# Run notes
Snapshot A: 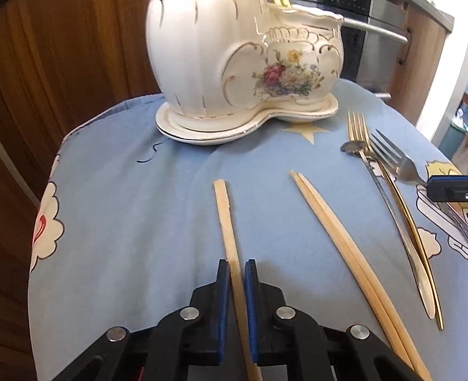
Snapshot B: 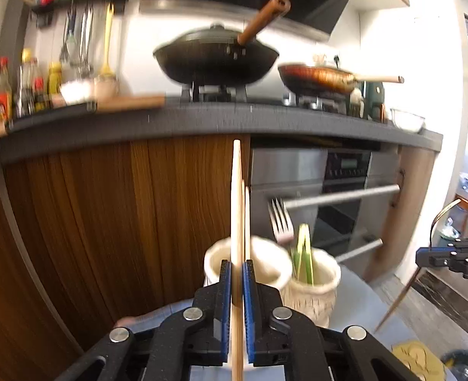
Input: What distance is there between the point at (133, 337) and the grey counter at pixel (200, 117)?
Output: 33.5 centimeters
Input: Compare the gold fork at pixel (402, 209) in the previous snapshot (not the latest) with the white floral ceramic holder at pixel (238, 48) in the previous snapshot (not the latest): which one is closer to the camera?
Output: the white floral ceramic holder
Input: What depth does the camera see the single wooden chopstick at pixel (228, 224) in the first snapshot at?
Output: 14.3 centimeters
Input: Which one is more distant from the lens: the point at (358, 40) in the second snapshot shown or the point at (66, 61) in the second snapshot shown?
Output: the point at (358, 40) in the second snapshot shown
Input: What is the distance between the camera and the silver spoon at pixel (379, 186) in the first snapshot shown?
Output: 17.0 centimeters
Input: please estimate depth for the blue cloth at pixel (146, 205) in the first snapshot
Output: 15.0 centimeters
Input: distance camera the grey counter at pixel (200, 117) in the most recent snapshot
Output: 35.4 centimeters
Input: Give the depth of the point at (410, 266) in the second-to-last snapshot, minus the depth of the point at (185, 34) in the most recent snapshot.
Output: -36.8 centimeters
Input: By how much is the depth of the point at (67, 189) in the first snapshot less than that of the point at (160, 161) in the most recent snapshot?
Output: 22.1 centimeters
